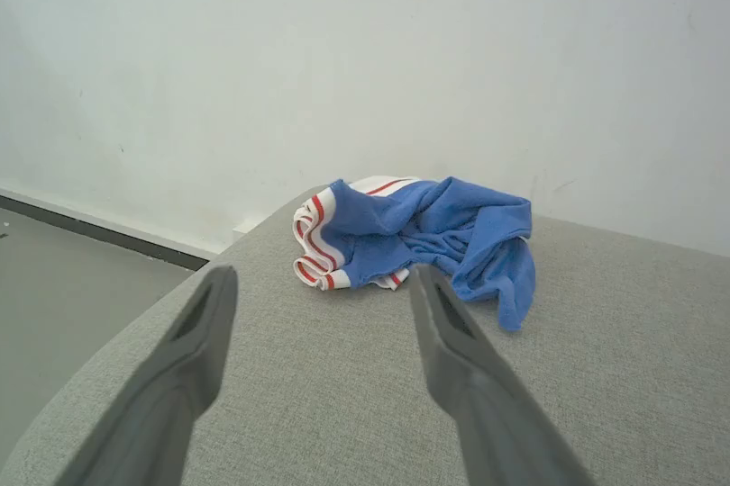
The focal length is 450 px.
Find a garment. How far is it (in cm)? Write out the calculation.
Location: (378, 224)
Edges: (295, 213), (534, 265)
Apparent span = √((534 - 295)² + (265 - 213)²) = 245 px
Physical span ≈ 18.9 cm
Depth = focal length · physical span / apparent span = 450 · 18.9 / 245 = 34.7 cm
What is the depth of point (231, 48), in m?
0.78
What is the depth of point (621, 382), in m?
0.27
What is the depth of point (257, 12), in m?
0.73
